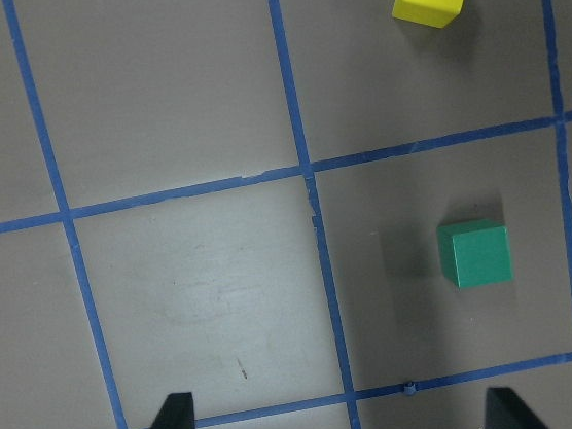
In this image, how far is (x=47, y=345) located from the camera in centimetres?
48.9

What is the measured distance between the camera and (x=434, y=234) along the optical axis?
45.9 centimetres

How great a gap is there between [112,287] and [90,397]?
0.12m

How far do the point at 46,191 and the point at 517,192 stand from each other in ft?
1.49

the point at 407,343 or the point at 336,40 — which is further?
the point at 407,343

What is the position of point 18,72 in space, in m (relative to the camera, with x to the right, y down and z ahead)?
(-0.249, -0.132, 0.453)

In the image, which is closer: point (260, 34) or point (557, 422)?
point (260, 34)

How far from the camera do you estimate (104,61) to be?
1.471 ft

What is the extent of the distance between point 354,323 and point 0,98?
1.318 ft

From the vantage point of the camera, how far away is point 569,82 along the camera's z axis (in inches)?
17.13

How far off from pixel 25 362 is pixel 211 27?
38.3 cm

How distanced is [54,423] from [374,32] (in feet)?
1.67

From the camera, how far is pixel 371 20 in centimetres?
43.5

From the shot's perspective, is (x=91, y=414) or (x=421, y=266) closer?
(x=421, y=266)

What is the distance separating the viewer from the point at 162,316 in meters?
0.48

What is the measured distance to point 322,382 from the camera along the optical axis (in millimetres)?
483

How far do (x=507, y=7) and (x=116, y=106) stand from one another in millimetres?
370

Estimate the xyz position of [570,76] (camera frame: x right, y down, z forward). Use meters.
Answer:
(0.263, -0.128, 0.434)

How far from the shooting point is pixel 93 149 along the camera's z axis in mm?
460

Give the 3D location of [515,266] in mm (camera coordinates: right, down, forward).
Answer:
(226, 52, 460)

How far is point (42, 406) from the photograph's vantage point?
0.50m
